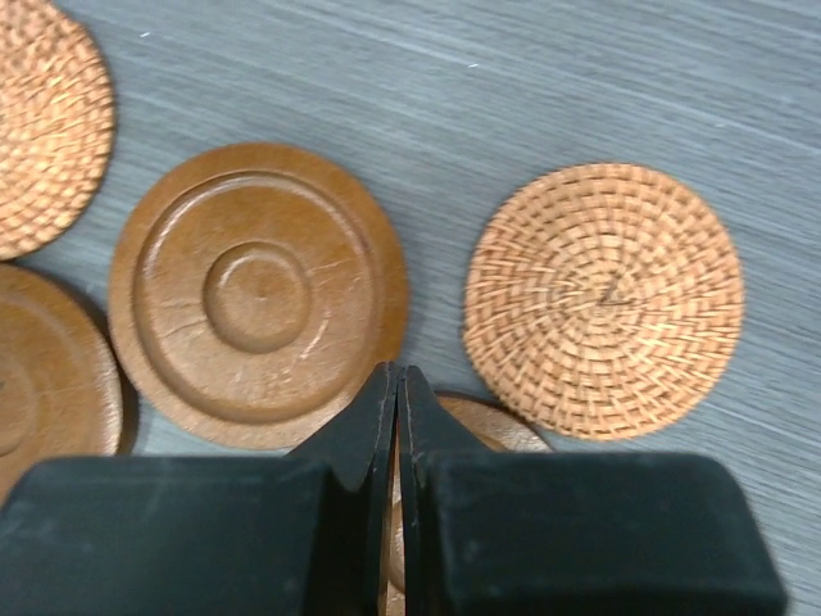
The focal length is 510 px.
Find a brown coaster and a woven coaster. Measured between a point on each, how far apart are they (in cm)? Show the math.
Brown coaster: pixel (258, 289), depth ~ 18.5 cm
Woven coaster: pixel (606, 291), depth ~ 17.6 cm
Gap in the image plane ~ 12.4 cm
Depth gap = 18.5 - 17.6 = 0.9 cm
Distance = sqrt(gap in the image plane**2 + depth gap**2) = sqrt(12.4**2 + 0.9**2) = 12.4 cm
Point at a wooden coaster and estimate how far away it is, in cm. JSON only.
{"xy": [500, 430], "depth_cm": 17.4}
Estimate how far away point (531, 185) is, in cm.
17.8
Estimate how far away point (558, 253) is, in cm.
17.7
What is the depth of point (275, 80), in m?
0.187
